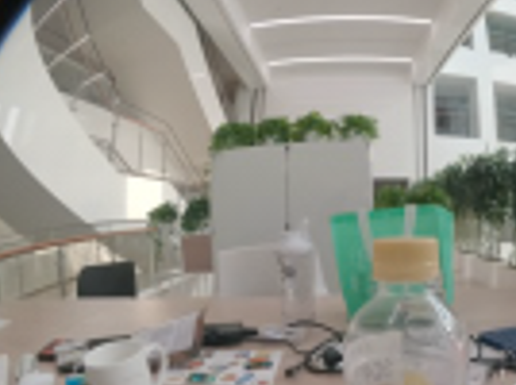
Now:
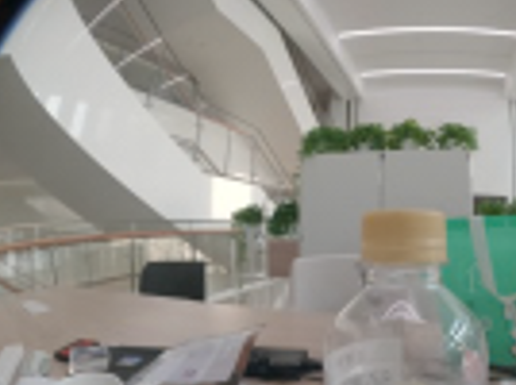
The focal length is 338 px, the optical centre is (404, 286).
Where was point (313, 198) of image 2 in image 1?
[224, 192]
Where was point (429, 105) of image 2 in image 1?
[333, 93]
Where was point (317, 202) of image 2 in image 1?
[227, 195]
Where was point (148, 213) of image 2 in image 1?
[70, 218]
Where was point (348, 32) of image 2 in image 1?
[260, 22]
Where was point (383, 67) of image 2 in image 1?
[291, 56]
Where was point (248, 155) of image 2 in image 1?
[159, 152]
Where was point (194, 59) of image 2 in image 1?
[116, 58]
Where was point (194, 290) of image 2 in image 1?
[127, 289]
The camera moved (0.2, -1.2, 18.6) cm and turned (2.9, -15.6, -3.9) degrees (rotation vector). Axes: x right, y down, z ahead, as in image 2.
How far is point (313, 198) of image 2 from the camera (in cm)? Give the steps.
In image 1: (224, 192)
Lens distortion: too large to triangulate
Depth: about 299.3 cm
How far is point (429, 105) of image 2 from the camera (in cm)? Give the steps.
In image 1: (333, 93)
Lens distortion: too large to triangulate
Depth: about 713.1 cm
